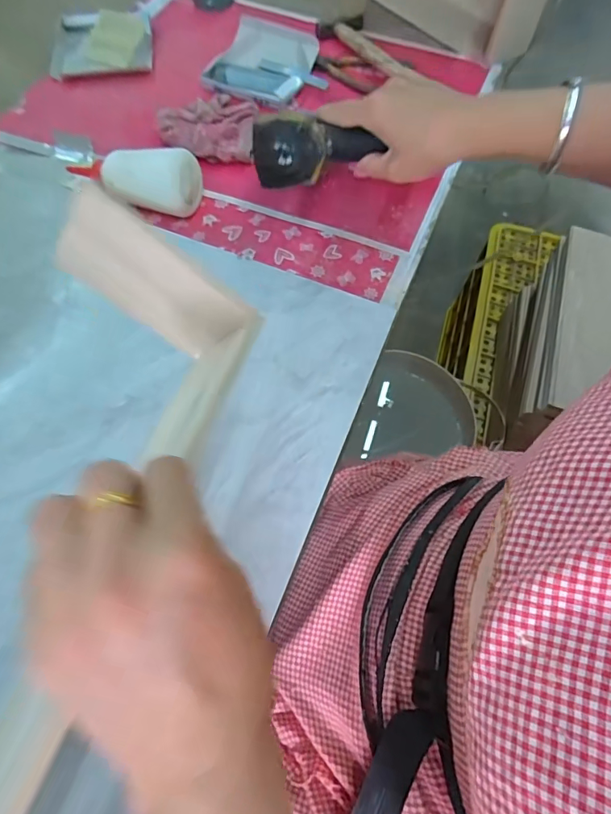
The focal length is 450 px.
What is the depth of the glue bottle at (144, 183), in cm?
48.8
